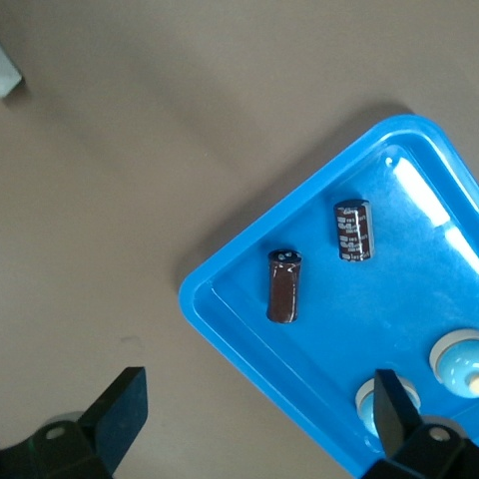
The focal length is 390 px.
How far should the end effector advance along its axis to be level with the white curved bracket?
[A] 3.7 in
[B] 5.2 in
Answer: B
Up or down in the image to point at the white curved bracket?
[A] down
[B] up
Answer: B
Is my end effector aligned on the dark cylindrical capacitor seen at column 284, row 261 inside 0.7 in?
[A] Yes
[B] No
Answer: B
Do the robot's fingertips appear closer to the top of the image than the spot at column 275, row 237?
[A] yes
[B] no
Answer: B
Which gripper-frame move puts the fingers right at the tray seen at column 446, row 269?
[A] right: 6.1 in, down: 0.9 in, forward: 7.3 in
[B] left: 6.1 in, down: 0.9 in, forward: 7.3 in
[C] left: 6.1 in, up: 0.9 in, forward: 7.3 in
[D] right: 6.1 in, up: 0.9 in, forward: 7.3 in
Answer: D
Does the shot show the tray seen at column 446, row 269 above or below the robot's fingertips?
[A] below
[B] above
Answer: B
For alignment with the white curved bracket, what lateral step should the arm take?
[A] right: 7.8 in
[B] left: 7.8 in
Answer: B
